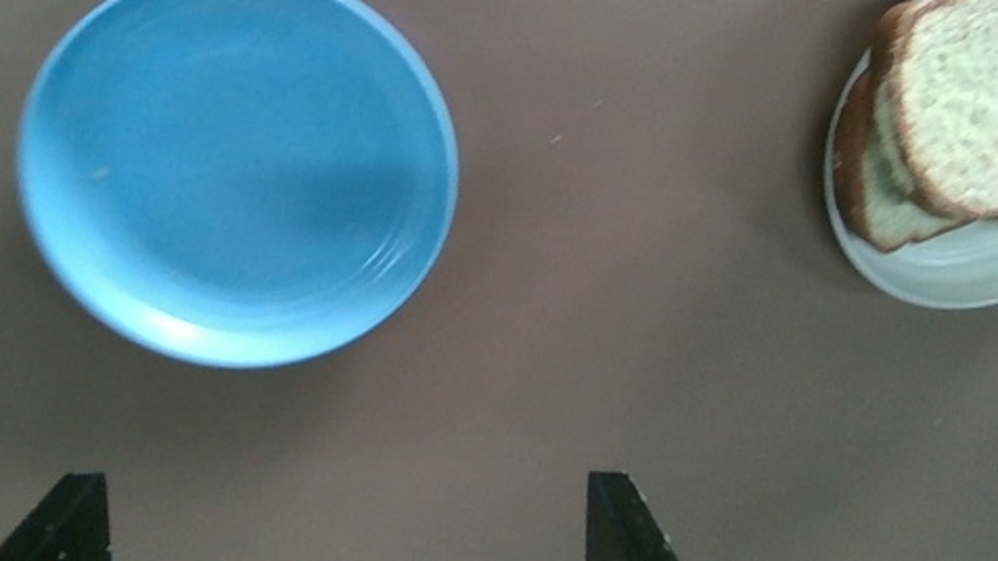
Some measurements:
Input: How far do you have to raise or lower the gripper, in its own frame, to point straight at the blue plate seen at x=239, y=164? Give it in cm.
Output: 5.1 centimetres up
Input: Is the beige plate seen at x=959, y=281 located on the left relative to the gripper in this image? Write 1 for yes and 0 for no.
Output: 0
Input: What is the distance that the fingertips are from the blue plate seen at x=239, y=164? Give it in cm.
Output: 24.9 centimetres
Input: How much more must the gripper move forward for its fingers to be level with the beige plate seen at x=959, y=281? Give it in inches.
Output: 11.1 inches
